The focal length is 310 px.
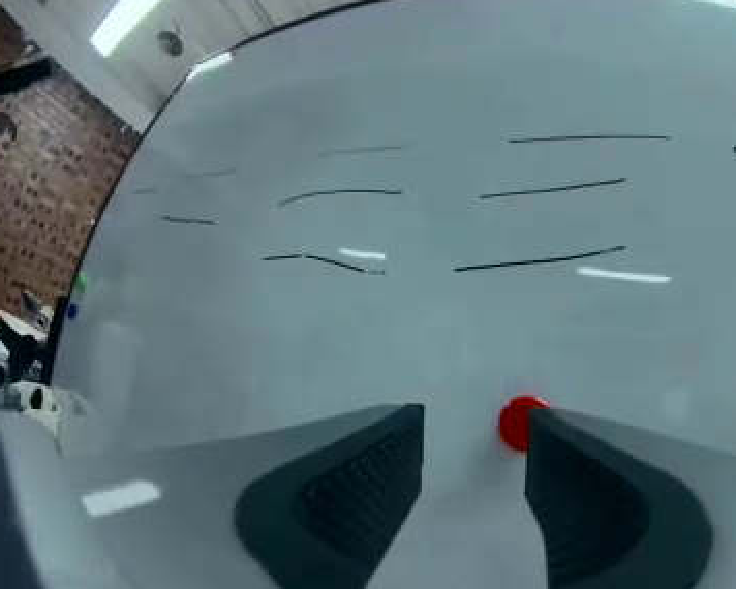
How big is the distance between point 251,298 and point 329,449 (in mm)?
219

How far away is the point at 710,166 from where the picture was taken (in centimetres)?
12.4

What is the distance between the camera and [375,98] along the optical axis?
0.294 m

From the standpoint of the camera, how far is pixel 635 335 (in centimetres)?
13.4

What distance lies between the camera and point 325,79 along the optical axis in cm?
35.0

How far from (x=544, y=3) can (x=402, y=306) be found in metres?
0.409

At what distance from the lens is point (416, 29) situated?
316 mm

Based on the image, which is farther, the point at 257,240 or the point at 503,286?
the point at 257,240

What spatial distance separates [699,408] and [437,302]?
171 millimetres

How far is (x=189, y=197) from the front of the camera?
388 millimetres

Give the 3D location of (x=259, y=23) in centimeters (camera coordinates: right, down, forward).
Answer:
(-88.0, -177.9, 174.7)

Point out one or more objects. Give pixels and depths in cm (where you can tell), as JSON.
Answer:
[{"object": "whiteboard", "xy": [530, 65], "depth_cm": 22.3}, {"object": "small red round magnet", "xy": [517, 420]}]

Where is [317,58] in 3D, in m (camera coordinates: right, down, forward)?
(-0.091, -0.325, 0.384)

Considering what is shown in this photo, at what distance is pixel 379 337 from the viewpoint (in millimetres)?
209

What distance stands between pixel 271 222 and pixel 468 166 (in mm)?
184

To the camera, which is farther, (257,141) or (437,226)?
(257,141)

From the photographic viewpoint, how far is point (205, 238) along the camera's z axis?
33.7cm

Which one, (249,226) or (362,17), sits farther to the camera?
(362,17)
